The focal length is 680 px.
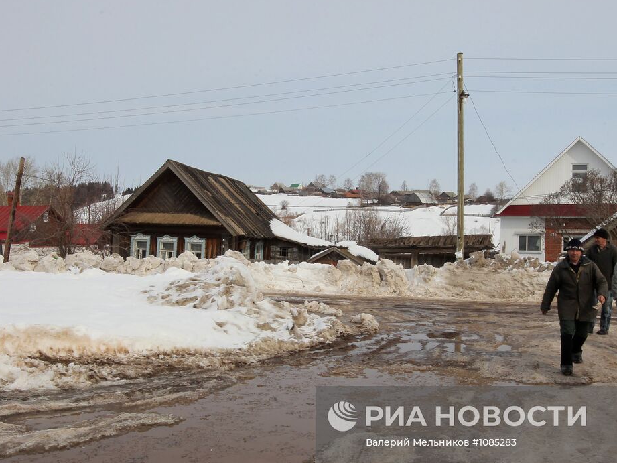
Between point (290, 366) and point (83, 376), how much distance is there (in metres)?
2.63

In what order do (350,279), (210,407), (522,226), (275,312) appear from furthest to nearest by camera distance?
(522,226), (350,279), (275,312), (210,407)

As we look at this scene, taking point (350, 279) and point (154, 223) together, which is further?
point (154, 223)

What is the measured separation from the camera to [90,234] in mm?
34930

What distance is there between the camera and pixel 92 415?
6.29 meters

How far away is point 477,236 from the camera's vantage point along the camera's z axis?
127 feet

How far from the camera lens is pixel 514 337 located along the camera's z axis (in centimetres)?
1193

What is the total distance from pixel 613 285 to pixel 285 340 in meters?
4.95

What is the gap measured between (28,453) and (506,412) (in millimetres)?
4147

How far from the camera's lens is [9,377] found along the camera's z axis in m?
7.68

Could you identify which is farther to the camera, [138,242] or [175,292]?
[138,242]

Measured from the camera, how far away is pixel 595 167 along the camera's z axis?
41.4 meters

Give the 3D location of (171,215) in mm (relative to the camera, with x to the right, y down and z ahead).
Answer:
(-6923, -804, 34362)

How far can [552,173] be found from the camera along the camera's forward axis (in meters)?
42.1

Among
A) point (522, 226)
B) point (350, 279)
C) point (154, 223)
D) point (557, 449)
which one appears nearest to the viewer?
point (557, 449)

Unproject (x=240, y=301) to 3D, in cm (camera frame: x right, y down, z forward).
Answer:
(-118, 120, 1174)

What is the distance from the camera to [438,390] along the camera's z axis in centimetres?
735

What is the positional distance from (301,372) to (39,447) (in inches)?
153

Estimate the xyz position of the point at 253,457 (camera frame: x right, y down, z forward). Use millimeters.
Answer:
(-419, 1725, 5184)

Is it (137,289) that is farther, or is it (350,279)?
(350,279)

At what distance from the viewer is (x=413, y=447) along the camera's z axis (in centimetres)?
534

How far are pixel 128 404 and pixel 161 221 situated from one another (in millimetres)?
28112

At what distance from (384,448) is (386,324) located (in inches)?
351
